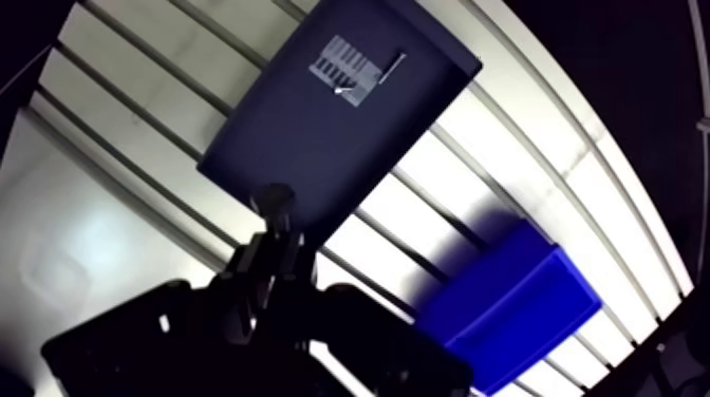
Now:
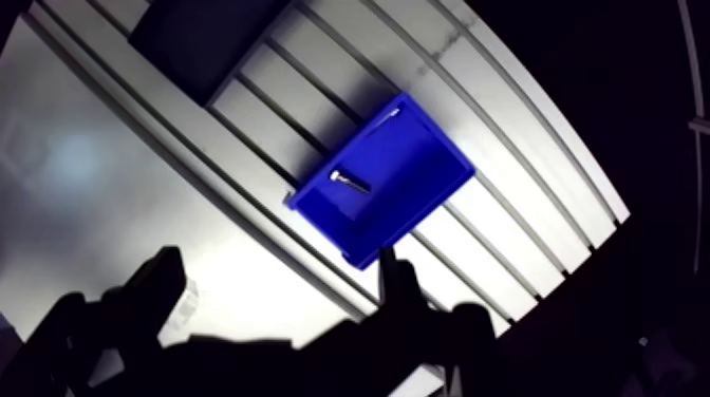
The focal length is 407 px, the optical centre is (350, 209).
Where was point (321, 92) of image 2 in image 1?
[444, 217]
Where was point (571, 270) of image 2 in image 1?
[639, 342]
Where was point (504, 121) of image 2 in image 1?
[612, 231]
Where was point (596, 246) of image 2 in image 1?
[662, 318]
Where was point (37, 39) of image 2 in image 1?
[49, 143]
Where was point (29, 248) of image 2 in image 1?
hidden
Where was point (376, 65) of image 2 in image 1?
[506, 189]
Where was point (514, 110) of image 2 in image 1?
[621, 219]
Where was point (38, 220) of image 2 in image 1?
hidden
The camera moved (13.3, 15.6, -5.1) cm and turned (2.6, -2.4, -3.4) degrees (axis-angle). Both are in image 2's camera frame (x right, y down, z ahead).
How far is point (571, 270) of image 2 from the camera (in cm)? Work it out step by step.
Match in image 1: (639, 342)
Lens distortion: too large to triangulate
Depth by eye ≈ 48.2 cm
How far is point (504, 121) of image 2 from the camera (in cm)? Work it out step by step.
Match in image 1: (612, 231)
Lens distortion: too large to triangulate
Depth by eye ≈ 41.8 cm
